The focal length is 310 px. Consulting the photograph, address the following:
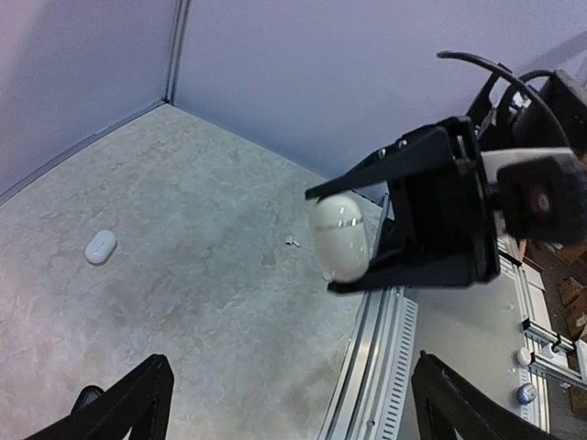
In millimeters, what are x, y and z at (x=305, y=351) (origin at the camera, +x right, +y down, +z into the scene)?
(24, 215, 463)

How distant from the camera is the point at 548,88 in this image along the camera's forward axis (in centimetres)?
14.9

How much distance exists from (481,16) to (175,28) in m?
0.797

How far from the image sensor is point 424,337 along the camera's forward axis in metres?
0.546

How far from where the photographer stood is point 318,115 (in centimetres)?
79.2

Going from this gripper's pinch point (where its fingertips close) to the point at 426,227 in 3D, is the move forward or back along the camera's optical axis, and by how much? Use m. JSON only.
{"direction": "forward", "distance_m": 0.089}

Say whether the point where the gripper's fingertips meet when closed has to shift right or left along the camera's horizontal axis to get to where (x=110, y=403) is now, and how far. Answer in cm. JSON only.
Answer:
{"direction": "left", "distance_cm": 4.6}

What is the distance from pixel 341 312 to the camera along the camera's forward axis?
538 mm

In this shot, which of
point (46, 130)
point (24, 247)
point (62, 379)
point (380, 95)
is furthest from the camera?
point (380, 95)

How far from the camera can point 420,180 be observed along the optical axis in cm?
17.7

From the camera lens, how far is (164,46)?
75.9 cm

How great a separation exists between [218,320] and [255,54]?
2.158 feet

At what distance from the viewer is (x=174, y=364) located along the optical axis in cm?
38.5

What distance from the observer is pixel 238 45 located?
0.748 m

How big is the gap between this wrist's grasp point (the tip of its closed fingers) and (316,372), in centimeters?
40.0

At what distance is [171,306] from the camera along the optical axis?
447 millimetres

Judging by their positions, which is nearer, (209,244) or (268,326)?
(268,326)

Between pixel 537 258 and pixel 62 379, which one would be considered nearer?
pixel 62 379

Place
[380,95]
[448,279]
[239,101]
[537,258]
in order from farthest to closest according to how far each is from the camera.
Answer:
1. [537,258]
2. [239,101]
3. [380,95]
4. [448,279]

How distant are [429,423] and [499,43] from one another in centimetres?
76.1

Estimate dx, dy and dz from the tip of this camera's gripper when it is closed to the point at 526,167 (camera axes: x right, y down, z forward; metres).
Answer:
(0.099, -0.073, 0.012)

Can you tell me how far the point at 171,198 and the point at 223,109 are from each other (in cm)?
40.0

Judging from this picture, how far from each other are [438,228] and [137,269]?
0.458 meters

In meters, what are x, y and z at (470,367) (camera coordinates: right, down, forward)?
(0.369, 0.312, 0.520)

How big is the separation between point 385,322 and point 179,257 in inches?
15.55

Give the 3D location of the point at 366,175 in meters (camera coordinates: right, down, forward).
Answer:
(0.037, -0.020, 0.150)

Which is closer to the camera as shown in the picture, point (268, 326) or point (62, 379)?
point (62, 379)
